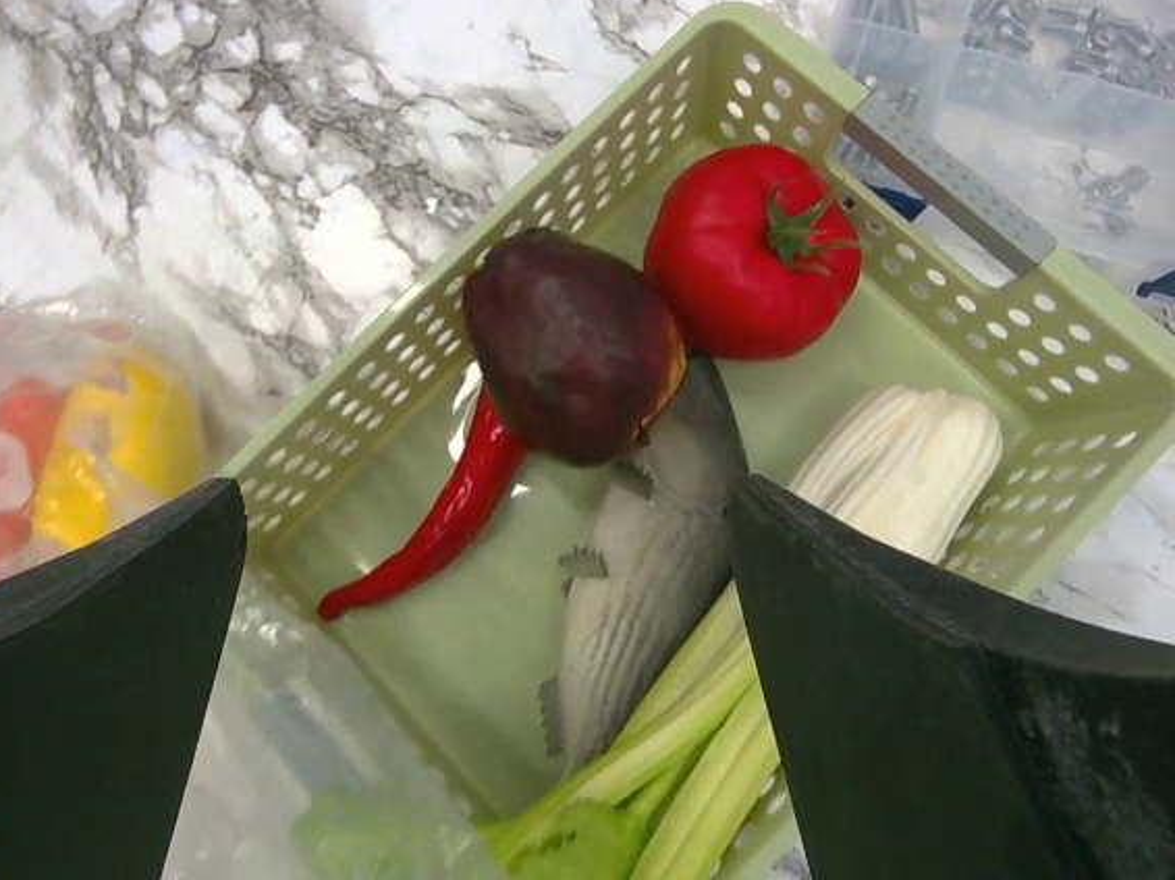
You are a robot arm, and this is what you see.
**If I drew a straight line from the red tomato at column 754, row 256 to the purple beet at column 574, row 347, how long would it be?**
7.8 centimeters

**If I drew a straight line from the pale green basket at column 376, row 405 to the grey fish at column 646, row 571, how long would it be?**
12.2 centimeters

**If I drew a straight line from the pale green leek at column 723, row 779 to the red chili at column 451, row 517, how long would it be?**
13.5 centimeters

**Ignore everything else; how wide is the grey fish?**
5.0 centimeters

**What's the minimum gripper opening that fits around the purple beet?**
7.9 centimeters

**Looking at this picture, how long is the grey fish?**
14.0 centimeters

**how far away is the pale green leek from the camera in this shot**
25.1 centimeters

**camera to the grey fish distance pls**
30.1 centimeters

